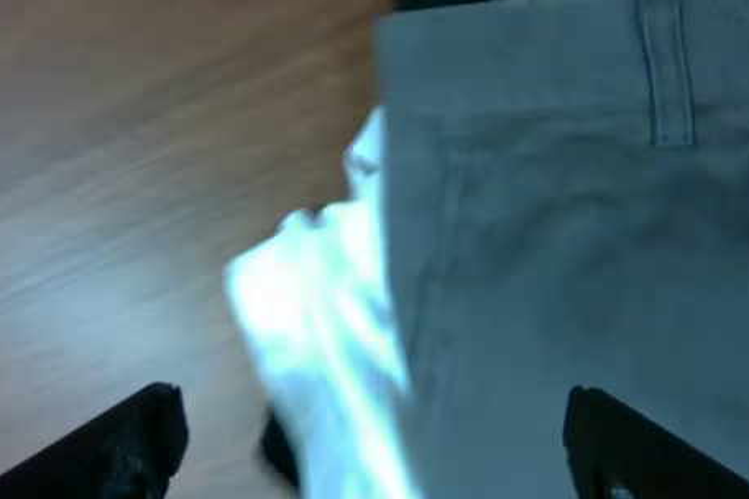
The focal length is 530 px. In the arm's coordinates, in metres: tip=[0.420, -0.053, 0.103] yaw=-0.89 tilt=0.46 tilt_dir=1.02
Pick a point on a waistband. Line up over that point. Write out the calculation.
Waistband: at (577, 7)
Going straight down, the gripper lands at: (417, 317)
Error right in the image ≈ 0.052 m
Error up in the image ≈ 0.104 m
Image right, in the arm's axes = (cos(yaw), sin(yaw)) = (cos(-0.89), sin(-0.89)) = (0.629, -0.777)
Image up, in the arm's axes = (-sin(yaw), cos(yaw)) = (0.777, 0.629)
Move = error right * image right + error up * image up = 0.052 * (0.629, -0.777) + 0.104 * (0.777, 0.629) = (0.114, 0.025) m
Goal = tip + move = (0.420, -0.053) + (0.114, 0.025) = (0.534, -0.028) m
Length of the move = sqrt(0.114^2 + 0.025^2) = 0.117 m
Lined up before moving (within 0.02 m)? 0.117 >= 0.02, so no
